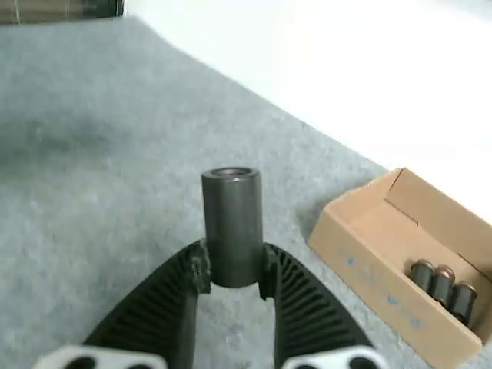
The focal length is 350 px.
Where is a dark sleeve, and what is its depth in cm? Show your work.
Location: (231, 227)
Endpoints: (205, 229), (262, 225)
Span in pixels = sqrt((262 - 205)**2 + (229 - 225)**2) = 57 px
True span ~ 2.0 cm
Distance = focal length * true span / span in pixels = 350 * 2.0 / 57 = 12.3 cm
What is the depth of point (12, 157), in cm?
34.4
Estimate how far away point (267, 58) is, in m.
0.542
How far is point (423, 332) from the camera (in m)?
0.264
